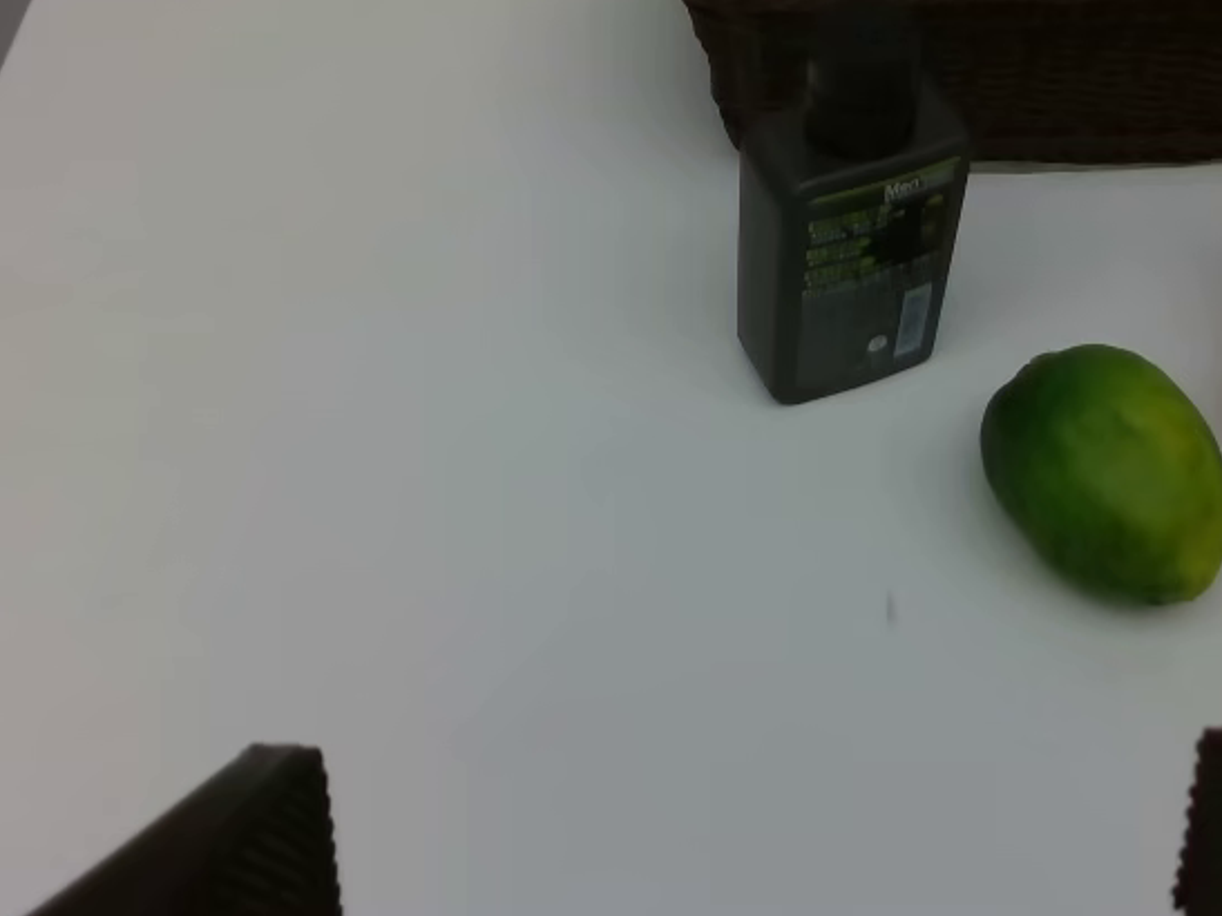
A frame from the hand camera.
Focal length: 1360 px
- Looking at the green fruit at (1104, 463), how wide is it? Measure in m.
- That'd be about 0.071 meters.
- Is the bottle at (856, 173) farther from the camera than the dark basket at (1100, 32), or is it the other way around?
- Probably the dark basket.
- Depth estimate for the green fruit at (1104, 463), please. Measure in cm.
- I'd estimate 33.0 centimeters.
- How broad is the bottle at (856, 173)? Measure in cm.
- The bottle at (856, 173): about 5.7 centimeters.
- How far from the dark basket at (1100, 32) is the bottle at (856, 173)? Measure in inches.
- Somewhere around 5.0 inches.
